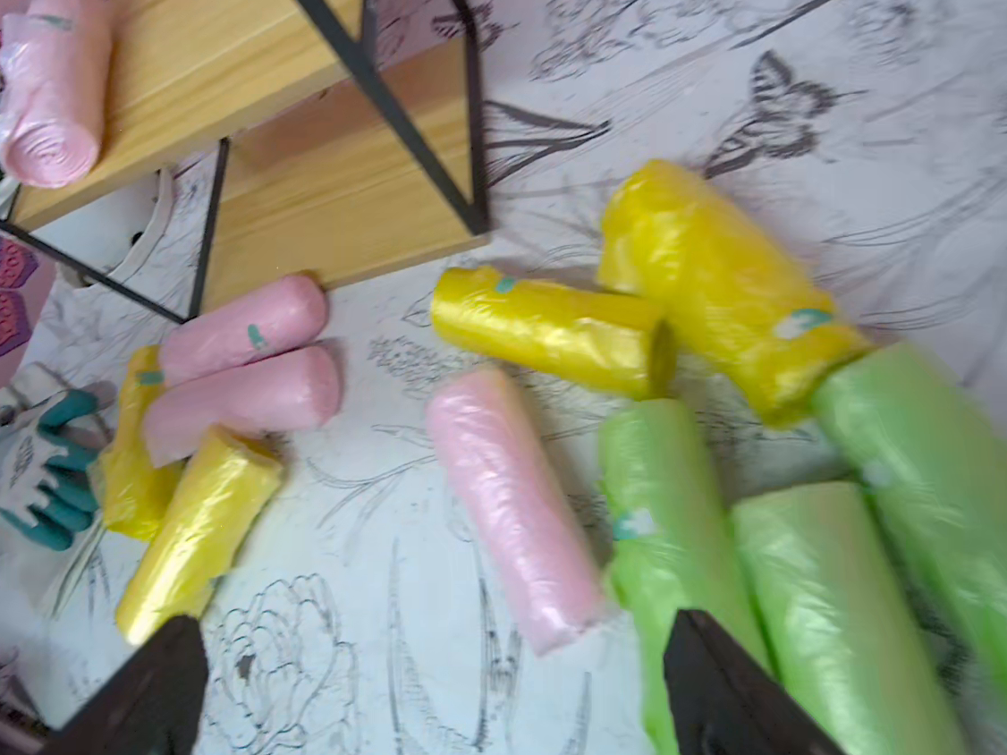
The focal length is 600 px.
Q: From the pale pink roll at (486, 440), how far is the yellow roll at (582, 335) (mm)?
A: 73 mm
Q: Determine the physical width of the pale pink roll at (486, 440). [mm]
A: 47 mm
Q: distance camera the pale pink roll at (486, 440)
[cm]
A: 32.4 cm
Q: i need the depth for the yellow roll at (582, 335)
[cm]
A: 31.7 cm
